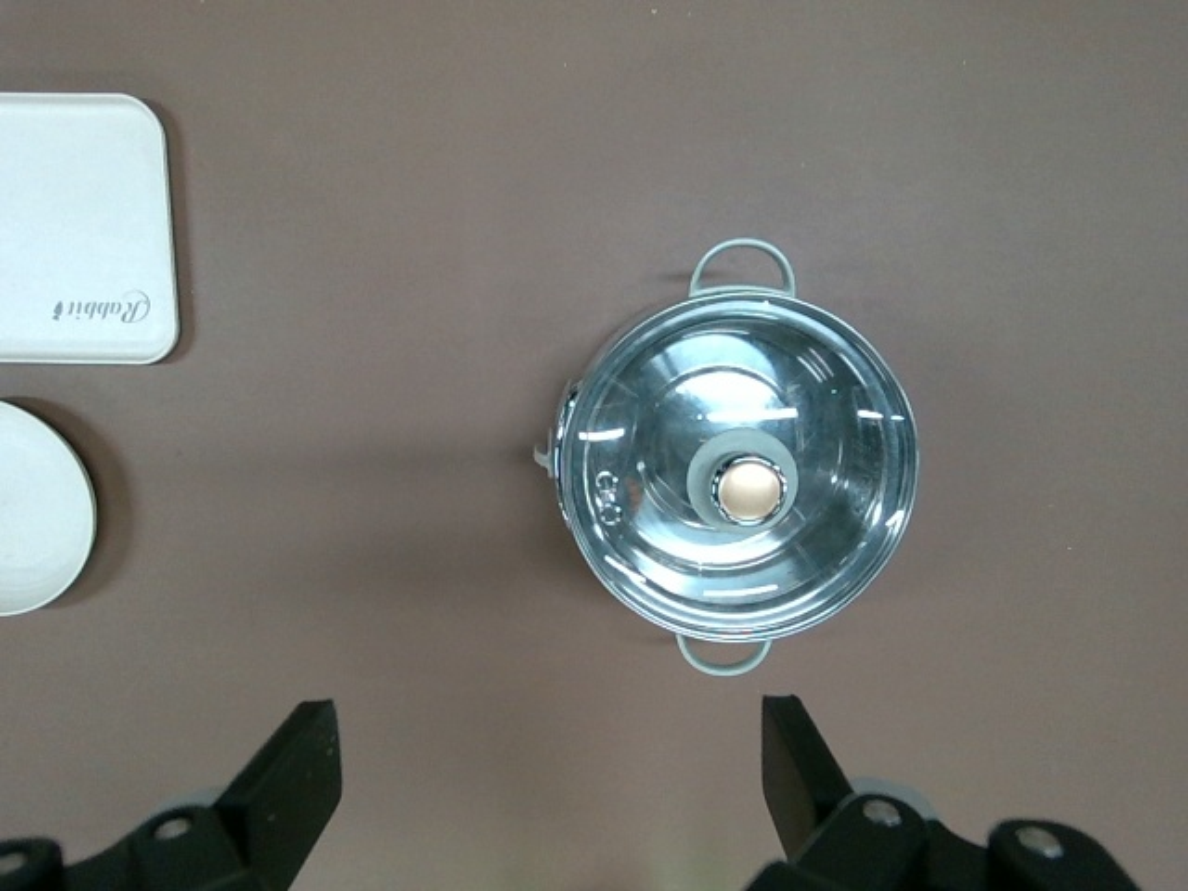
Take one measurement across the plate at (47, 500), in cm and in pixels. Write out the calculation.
Actual span ≈ 16.2 cm
Opposite edges: (48, 426), (48, 602)
Span in the image = 602 − 426 = 176 px
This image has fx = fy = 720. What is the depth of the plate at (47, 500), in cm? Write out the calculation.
Depth = focal length × actual span / span in the image = 720 × 16.2 / 176 = 66.3 cm
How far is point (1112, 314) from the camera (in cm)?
58.5
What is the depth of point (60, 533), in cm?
64.3
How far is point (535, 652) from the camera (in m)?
0.649
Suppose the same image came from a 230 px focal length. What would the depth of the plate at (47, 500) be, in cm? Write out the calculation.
Depth = focal length × actual span / span in the image = 230 × 16.2 / 176 = 21.2 cm
